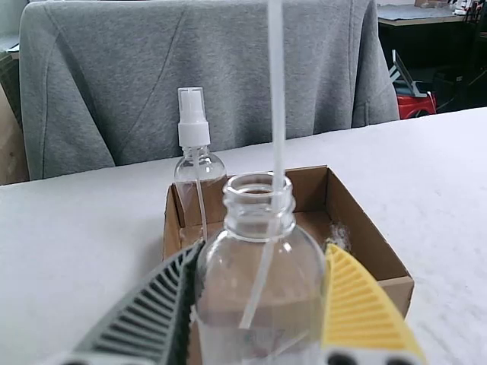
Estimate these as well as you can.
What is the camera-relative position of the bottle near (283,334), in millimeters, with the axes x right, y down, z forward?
(11, 44, 102)
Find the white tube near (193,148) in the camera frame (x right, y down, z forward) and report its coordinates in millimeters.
(-40, -28, 269)
